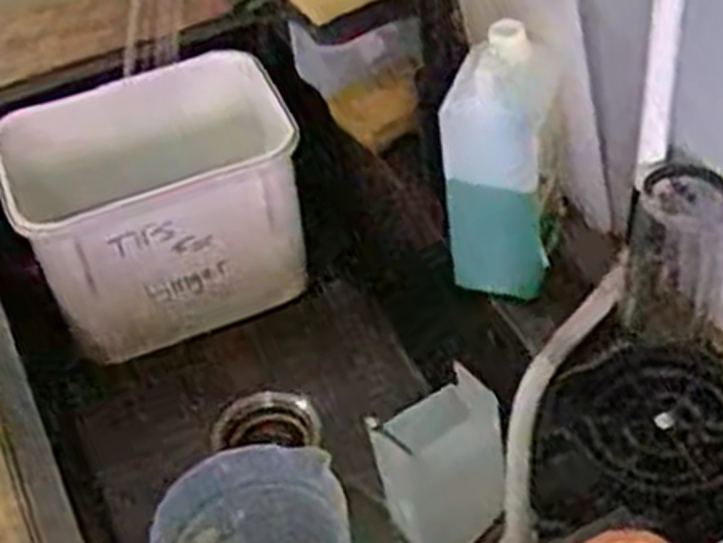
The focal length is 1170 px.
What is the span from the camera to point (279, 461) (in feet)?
2.779

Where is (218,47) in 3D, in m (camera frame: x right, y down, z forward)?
(-0.152, -0.239, 1.251)

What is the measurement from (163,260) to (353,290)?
20.1 cm

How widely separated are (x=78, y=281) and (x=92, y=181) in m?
0.146

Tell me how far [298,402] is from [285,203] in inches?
7.56

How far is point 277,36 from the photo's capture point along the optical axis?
125.7 centimetres

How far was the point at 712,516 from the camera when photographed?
0.764 metres

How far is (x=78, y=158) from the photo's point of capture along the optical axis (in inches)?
48.71

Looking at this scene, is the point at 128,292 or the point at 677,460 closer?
the point at 677,460

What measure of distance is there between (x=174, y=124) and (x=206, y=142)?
0.041m

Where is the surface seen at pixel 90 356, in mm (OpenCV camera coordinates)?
(-285, 90, 1241)

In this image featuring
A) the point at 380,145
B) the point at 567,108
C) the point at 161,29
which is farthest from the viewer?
the point at 161,29

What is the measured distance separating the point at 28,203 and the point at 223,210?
0.804 feet

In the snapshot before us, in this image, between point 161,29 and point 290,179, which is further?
point 161,29

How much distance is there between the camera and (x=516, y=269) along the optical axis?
3.066ft

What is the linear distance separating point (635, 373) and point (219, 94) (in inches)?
23.60

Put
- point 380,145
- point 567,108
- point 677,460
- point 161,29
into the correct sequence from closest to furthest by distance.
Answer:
point 677,460 < point 567,108 < point 380,145 < point 161,29

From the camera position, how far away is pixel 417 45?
1124 mm

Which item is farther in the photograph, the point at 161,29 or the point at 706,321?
the point at 161,29

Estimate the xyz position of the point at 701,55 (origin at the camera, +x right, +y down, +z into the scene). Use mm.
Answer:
(223, -142, 759)

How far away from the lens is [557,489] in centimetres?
81.9

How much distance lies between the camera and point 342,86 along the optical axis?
1156 millimetres

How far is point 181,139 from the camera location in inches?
49.54
